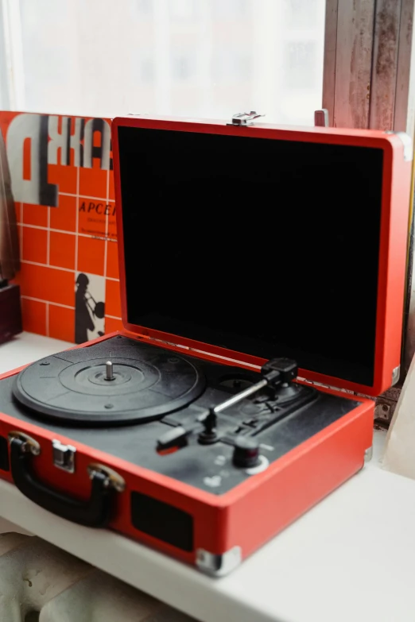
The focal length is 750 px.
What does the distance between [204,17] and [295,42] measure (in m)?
0.22

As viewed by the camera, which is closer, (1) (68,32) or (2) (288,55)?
(2) (288,55)

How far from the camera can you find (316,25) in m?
1.31

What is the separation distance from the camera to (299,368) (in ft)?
3.73

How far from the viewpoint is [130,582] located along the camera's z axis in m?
0.92

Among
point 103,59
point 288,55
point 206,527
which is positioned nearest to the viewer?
point 206,527

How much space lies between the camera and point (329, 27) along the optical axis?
124 centimetres

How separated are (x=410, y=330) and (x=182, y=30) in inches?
29.6

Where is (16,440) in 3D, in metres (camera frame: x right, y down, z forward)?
(-0.26, 0.17, 1.00)

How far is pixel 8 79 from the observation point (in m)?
1.77

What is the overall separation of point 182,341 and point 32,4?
94 cm

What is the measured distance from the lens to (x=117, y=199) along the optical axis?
128 centimetres

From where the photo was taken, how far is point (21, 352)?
1604 mm

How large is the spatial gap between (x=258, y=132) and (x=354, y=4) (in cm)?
31

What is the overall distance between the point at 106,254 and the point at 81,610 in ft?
2.37

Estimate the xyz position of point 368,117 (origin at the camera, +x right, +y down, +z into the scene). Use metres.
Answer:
(0.27, -0.32, 1.23)

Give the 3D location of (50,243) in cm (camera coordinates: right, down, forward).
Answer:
(-35, -15, 165)

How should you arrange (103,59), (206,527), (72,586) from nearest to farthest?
1. (206,527)
2. (72,586)
3. (103,59)

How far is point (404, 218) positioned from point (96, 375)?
51 centimetres

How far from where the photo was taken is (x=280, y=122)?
1400mm

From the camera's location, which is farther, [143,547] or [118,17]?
[118,17]

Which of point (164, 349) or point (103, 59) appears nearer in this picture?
point (164, 349)

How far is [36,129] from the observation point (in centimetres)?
162
